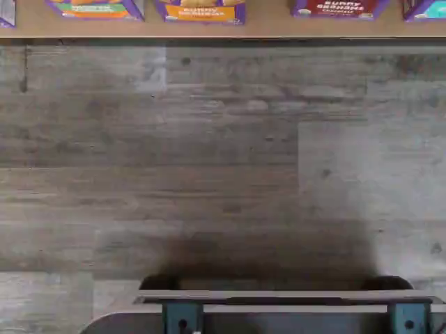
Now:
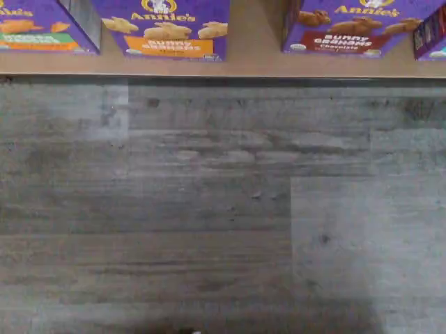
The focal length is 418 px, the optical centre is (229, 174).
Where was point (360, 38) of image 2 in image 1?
[354, 4]
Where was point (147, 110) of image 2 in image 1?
[181, 67]
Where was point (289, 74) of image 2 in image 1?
[297, 34]
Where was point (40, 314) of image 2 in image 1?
[100, 228]
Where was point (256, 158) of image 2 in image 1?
[270, 107]
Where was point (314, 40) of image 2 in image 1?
[317, 6]
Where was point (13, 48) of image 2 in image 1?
[78, 16]
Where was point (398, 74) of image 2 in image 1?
[388, 34]
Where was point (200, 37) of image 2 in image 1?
[224, 5]
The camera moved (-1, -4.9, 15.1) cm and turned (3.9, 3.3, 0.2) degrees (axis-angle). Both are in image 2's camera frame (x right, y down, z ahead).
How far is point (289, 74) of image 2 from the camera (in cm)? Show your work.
In image 1: (297, 34)
Lens distortion: small
With the camera's turn undone = (297, 34) rotated by (-3.9, -3.3, -0.2) degrees = (271, 66)
Disparity in x = 271 - 289 = -18 px
Pixels from centre = 271 - 229 = 42 px
Depth = (focal length * move right - pixels from centre * move ahead) / disparity = (418 * (-1) - 42 * 15.1) / (-18) = (-418 - 634.2) / (-18) = -1052.2 / (-18) = 58.5 cm
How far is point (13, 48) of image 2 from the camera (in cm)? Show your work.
In image 1: (78, 16)
Lens distortion: small
With the camera's turn undone = (78, 16) rotated by (-3.9, -3.3, -0.2) degrees = (54, 45)
Disparity in x = 54 - 13 = 41 px
Pixels from centre = 54 - 229 = -175 px
Depth = (focal length * move right - pixels from centre * move ahead) / disparity = (418 * (-1) - (-175) * 15.1) / 41 = (-418 - (-2642.5)) / 41 = 2224.5 / 41 = 54.3 cm
